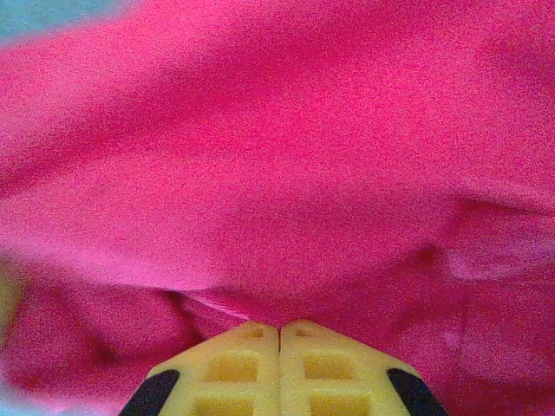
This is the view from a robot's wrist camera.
Work out how far the point at [355, 239] is from the camera's viewpoint. 104 millimetres
Estimate depth: the point at [373, 130]. 105 millimetres
Estimate the camera's range to the point at [402, 284]. 110 millimetres
How far is the point at [120, 347] from where the picture was taken? 118 millimetres
please estimate depth for the point at [438, 222] 104 millimetres
